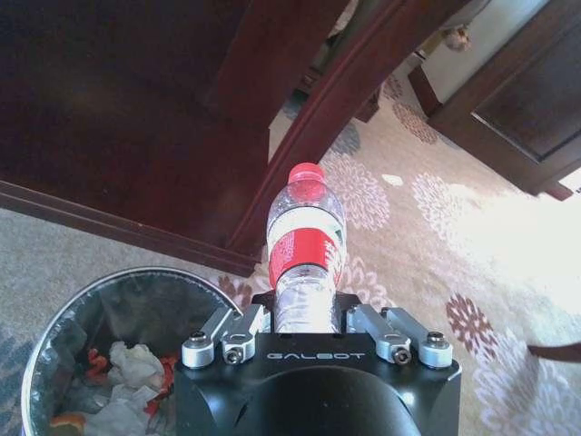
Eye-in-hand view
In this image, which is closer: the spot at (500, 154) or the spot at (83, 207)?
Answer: the spot at (83, 207)
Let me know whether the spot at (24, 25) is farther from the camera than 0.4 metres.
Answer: yes
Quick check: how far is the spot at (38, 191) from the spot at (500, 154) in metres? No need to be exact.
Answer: 2.1 metres
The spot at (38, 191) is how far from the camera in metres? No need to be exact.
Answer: 0.6 metres
